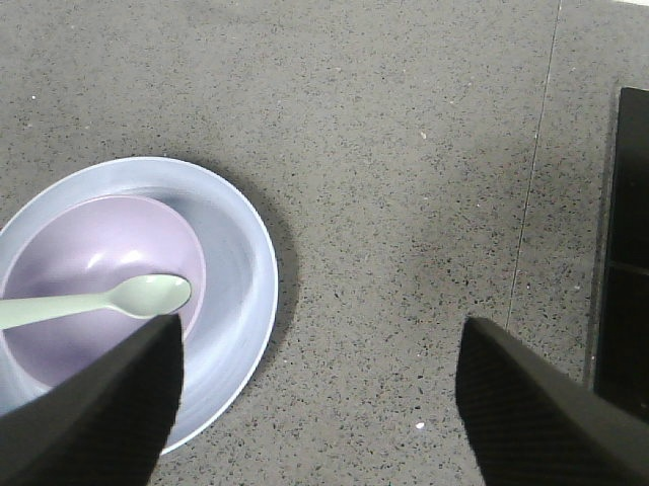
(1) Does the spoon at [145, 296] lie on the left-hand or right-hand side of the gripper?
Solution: left
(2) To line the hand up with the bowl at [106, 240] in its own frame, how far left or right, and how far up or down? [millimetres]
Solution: left: 162, down: 75
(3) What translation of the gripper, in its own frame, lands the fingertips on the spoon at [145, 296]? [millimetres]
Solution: left: 127, down: 105, forward: 220
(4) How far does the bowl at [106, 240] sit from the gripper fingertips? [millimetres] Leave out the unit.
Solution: 308
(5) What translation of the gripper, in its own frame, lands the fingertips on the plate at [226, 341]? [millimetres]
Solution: left: 69, down: 135, forward: 206
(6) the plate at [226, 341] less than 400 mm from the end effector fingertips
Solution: yes
